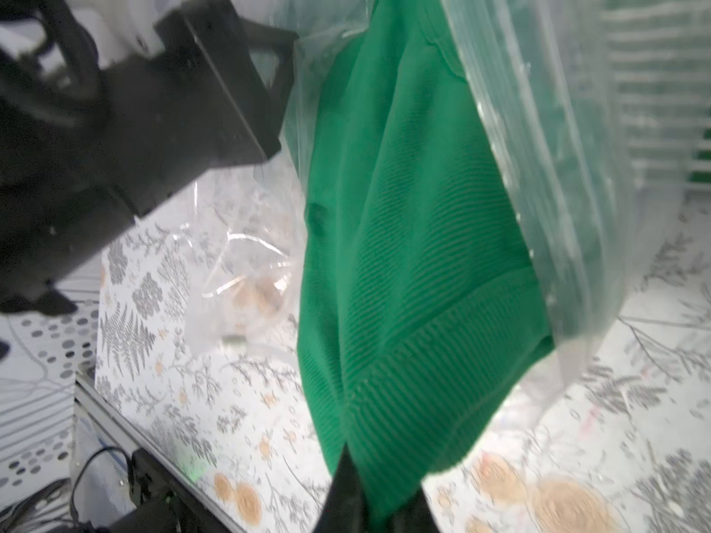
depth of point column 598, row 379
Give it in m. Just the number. 0.156
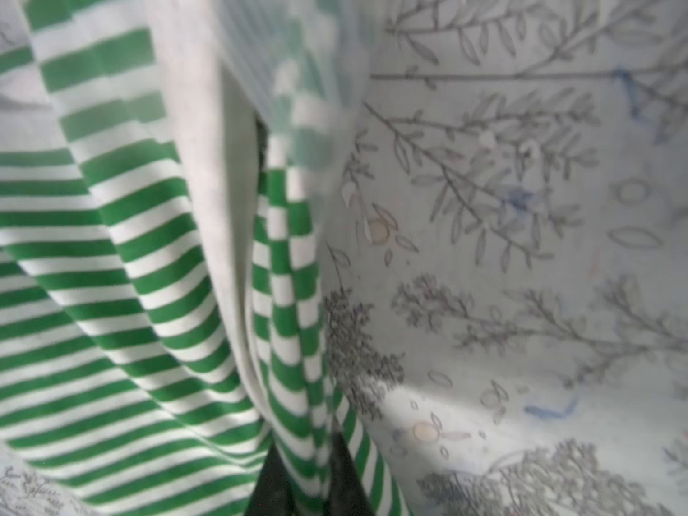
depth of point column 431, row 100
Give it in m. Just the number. 0.085
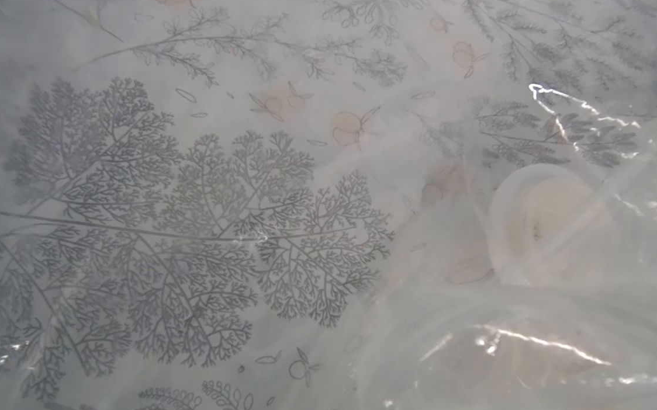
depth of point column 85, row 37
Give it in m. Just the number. 0.165
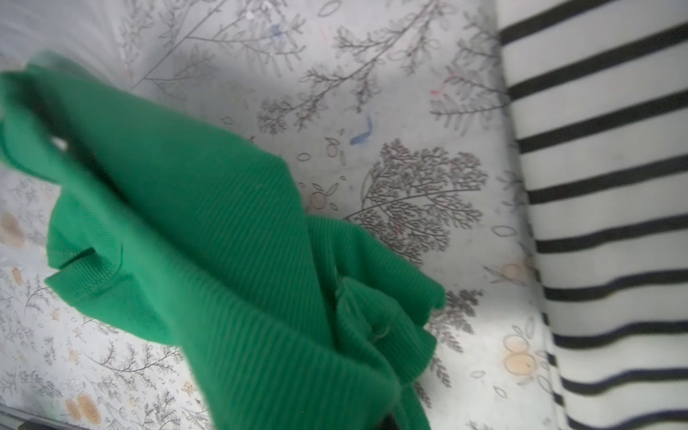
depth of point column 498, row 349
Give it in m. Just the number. 0.116
